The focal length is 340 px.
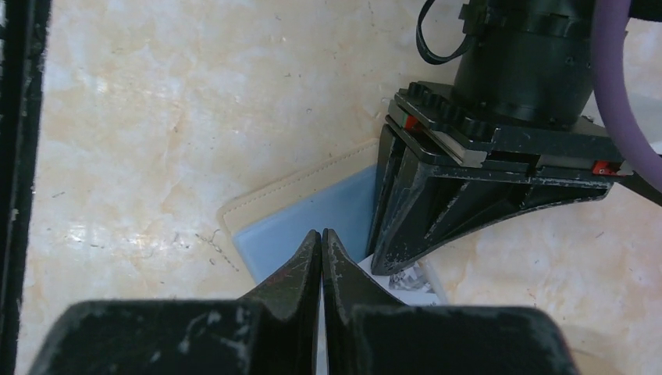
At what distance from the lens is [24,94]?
0.166m

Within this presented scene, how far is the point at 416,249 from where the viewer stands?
0.174 metres

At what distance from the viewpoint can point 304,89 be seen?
19.2 cm

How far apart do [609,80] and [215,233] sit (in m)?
0.186

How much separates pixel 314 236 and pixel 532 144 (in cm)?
9.2

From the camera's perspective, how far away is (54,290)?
0.592ft

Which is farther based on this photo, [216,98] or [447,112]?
[216,98]

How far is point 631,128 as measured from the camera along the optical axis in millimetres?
105

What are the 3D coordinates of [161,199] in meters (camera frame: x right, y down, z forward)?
(-0.093, 0.005, 0.185)

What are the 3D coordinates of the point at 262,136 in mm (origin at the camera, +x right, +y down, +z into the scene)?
(-39, -30, 191)

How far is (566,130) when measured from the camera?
132 millimetres

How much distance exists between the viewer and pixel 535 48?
126 mm

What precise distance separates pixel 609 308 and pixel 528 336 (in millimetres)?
309

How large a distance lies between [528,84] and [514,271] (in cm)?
15.3

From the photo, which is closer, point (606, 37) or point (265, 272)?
point (606, 37)

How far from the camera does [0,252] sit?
0.569 ft

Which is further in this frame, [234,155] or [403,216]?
[234,155]

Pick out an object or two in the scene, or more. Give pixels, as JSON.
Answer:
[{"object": "white card", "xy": [400, 280]}, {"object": "card holder", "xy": [308, 223]}]
